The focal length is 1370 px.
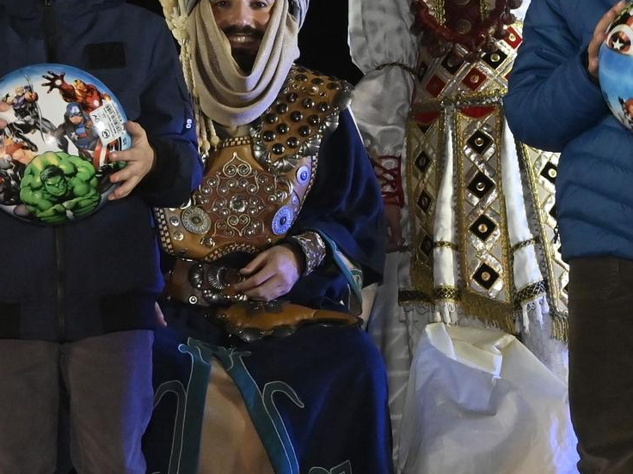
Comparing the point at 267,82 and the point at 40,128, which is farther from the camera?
the point at 267,82

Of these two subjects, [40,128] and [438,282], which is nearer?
[40,128]

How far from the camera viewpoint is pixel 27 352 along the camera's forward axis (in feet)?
7.19

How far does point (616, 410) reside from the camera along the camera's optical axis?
2.35 meters

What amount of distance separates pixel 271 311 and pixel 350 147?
0.44 metres

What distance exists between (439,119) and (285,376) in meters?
0.81

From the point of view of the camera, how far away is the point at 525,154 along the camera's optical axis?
323cm

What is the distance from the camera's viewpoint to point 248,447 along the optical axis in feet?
9.02

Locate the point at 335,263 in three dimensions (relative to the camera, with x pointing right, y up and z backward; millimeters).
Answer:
(40, -56, -3002)

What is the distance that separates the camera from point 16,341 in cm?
218

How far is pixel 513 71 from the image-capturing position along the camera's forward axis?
2.50 m

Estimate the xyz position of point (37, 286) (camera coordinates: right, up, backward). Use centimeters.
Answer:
(-45, -8, -217)

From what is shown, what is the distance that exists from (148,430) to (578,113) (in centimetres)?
105

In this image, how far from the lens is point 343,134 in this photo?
309 centimetres

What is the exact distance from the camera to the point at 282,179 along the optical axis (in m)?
3.00

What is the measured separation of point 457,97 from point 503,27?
191mm

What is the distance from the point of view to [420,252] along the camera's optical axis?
3.26 meters

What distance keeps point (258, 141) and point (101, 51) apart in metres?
0.80

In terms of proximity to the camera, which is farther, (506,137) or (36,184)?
(506,137)

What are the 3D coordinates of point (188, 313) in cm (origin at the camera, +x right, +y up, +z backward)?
(-27, -16, -293)

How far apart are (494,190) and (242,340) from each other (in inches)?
28.4
